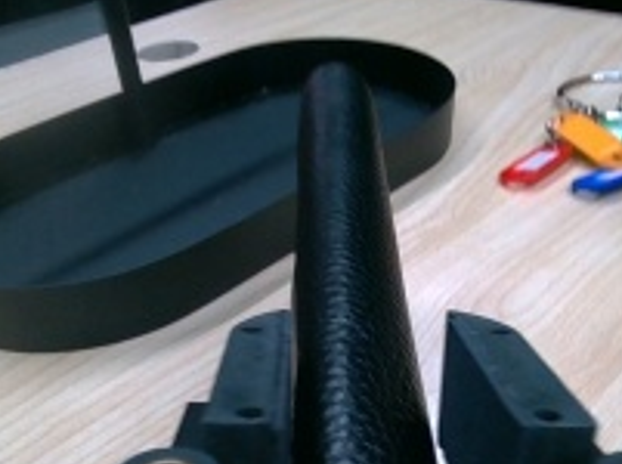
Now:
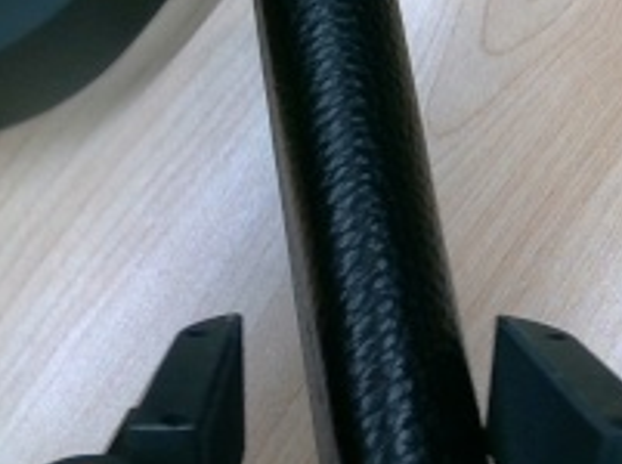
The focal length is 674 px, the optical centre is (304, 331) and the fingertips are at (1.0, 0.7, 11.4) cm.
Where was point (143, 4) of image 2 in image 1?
[213, 283]
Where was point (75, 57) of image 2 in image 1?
[149, 303]
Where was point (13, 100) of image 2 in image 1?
[90, 325]
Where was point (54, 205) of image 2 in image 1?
[91, 403]
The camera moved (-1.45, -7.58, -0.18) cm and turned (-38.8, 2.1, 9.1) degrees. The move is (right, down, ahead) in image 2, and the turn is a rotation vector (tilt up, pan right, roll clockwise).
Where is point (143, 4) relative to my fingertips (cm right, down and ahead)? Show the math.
In image 1: (213, 283)
Lens distortion: small
Corrected for the turn = (213, 283) rotated by (38.8, -2.1, -9.1) degrees = (95, -267)
Disparity in y = -267 - 4 = -271 px
Pixels from centre = -267 - 331 = -598 px
Depth = (focal length × move down - pixels from centre × move ahead) / disparity = (674 × (-7.58) - (-598) × (-0.18)) / (-271) = (-5108.92 - 107.64) / (-271) = -5216.56 / (-271) = 19.2 cm
Right of the camera = (x - centre x) × depth / focal length = (143 - 304) × 19.2 / 674 = -4.6 cm
Down from the camera = (y - centre y) × depth / focal length = (4 - 331) × 19.2 / 674 = -9.3 cm
From the fingertips = (right, down, depth) - fingertips = (-4.6, -9.3, 19.2) - (1.0, 0.7, 11.4) = (-5.6, -10.0, 7.8) cm
Between the fingers? no
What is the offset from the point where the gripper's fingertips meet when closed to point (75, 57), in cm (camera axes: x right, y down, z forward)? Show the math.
In image 1: (149, 303)
Lens distortion: small
Corrected for the turn = (149, 303) rotated by (38.8, -2.1, -9.1) degrees = (21, -218)
Disparity in y = -218 - 57 = -275 px
Pixels from centre = -218 - 331 = -549 px
Depth = (focal length × move down - pixels from centre × move ahead) / disparity = (674 × (-7.58) - (-549) × (-0.18)) / (-275) = (-5108.92 - 98.82) / (-275) = -5207.74 / (-275) = 18.9 cm
Right of the camera = (x - centre x) × depth / focal length = (75 - 304) × 18.9 / 674 = -6.4 cm
Down from the camera = (y - centre y) × depth / focal length = (57 - 331) × 18.9 / 674 = -7.7 cm
From the fingertips = (right, down, depth) - fingertips = (-6.4, -7.7, 18.9) - (1.0, 0.7, 11.4) = (-7.4, -8.4, 7.5) cm
Between the fingers? no
